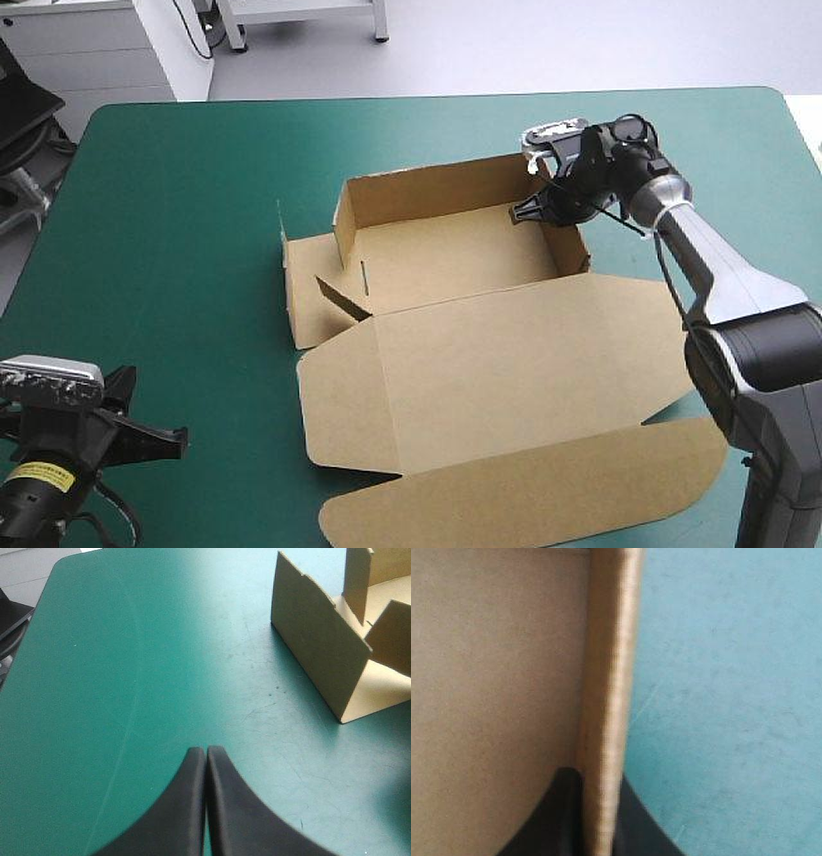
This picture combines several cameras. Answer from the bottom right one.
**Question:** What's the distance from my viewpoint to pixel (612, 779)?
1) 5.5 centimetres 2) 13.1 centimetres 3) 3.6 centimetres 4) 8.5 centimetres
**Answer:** 4

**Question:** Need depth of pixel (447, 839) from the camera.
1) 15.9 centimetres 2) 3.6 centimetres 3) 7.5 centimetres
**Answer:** 1

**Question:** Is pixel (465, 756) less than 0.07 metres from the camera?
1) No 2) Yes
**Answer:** 1

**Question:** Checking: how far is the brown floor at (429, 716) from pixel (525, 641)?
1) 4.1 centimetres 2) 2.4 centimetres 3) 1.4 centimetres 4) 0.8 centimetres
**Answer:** 1

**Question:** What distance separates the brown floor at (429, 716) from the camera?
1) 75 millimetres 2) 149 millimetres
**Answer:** 2

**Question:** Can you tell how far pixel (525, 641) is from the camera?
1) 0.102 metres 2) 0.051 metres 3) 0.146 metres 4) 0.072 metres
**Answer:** 3

